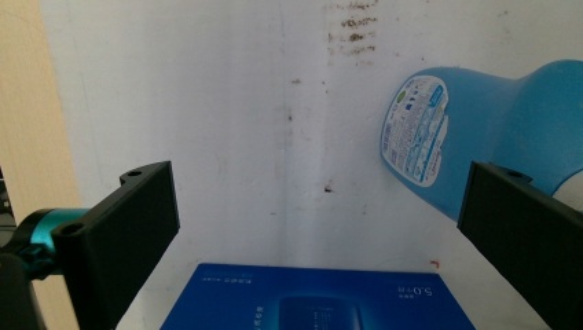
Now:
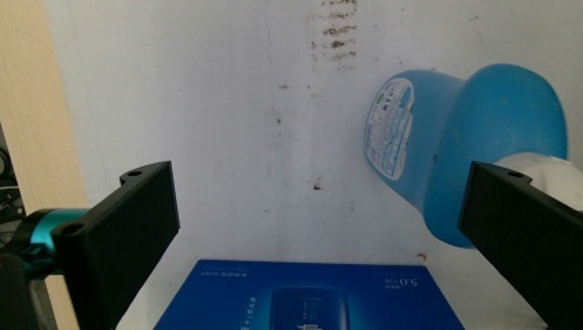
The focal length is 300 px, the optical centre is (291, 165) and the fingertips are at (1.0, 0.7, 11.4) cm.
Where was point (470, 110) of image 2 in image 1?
[536, 112]
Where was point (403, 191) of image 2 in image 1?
[435, 200]
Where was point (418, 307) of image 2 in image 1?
[435, 319]
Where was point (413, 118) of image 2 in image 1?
[449, 120]
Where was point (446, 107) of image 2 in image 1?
[498, 109]
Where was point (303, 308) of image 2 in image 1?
[313, 319]
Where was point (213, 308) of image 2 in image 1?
[217, 318]
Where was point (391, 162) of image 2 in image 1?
[419, 167]
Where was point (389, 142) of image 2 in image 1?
[416, 144]
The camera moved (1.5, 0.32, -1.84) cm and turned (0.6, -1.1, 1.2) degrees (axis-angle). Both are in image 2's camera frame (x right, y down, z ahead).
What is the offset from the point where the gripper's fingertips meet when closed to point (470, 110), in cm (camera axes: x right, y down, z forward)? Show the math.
Same point in image 1: (536, 112)
Lens distortion: small
Corrected for the turn = (536, 112) rotated by (-0.6, 1.1, -1.2) degrees = (544, 109)
Disparity in x = 544 - 470 = 74 px
Pixels from centre = 544 - 291 = 253 px
Depth = (focal length × move right - pixels from centre × move ahead) / disparity = (300 × 1.5 - 253 × (-1.84)) / 74 = (450 - (-465.52)) / 74 = 915.52 / 74 = 12.4 cm
Right of the camera = (x - centre x) × depth / focal length = (470 - 291) × 12.4 / 300 = 7.4 cm
Down from the camera = (y - centre y) × depth / focal length = (110 - 165) × 12.4 / 300 = -2.3 cm
Offset = (right, down, depth) - fingertips = (7.4, -2.3, 12.4) - (1.0, 0.7, 11.4) = (6.4, -3.0, 1.0) cm
Would closing now pinch that exact spot? no
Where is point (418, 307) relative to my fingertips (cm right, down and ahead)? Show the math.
Same point in image 1: (435, 319)
Lens distortion: small
Corrected for the turn = (435, 319) rotated by (-0.6, 1.1, -1.2) degrees = (446, 321)
Disparity in x = 446 - 418 = 28 px
Pixels from centre = 446 - 291 = 155 px
Depth = (focal length × move right - pixels from centre × move ahead) / disparity = (300 × 1.5 - 155 × (-1.84)) / 28 = (450 - (-285.2)) / 28 = 735.2 / 28 = 26.3 cm
Right of the camera ≈ 11.2 cm
Down from the camera ≈ 12.6 cm
Offset = (right, down, depth) - fingertips = (11.2, 12.6, 26.3) - (1.0, 0.7, 11.4) = (10.2, 11.9, 14.9) cm
Would closing now pinch that exact spot? no
